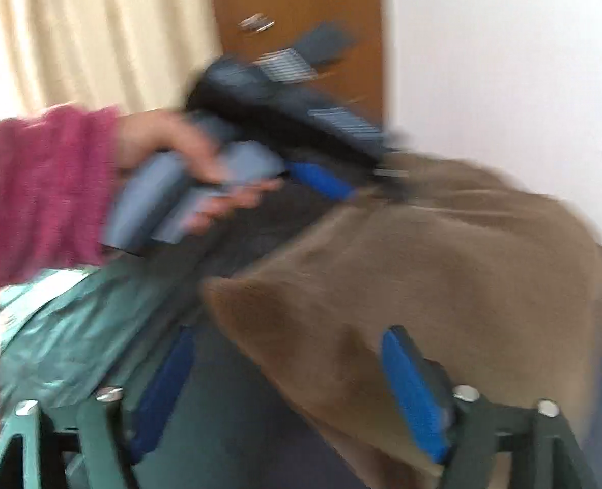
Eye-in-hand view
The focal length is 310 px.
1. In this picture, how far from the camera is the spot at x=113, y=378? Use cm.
19.4 centimeters
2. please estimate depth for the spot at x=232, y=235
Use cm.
30.1 centimeters
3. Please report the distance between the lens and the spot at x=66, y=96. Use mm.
520 millimeters
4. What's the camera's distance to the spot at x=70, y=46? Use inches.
18.2 inches
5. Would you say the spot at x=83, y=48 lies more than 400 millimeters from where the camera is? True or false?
true
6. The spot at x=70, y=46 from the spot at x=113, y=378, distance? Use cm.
73.0 centimeters
